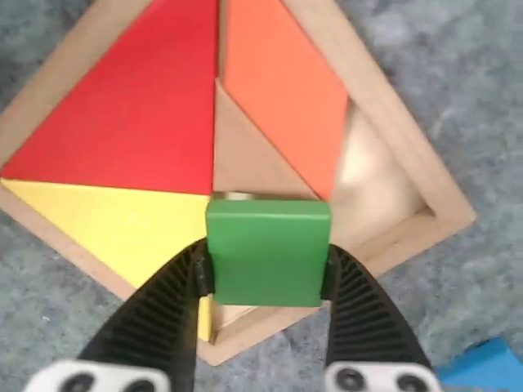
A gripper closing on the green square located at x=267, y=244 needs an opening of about 3.7 cm.
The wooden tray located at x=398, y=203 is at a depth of 12.9 cm.
